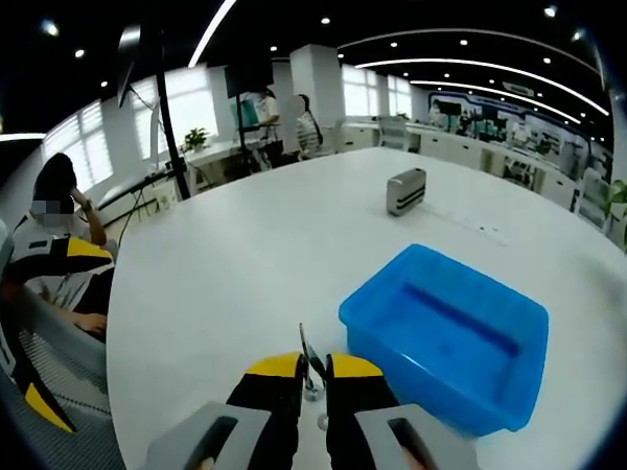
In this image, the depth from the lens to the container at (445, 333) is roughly 16.5cm.
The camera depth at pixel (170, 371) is 15.0cm.
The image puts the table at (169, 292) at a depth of 24.8cm.
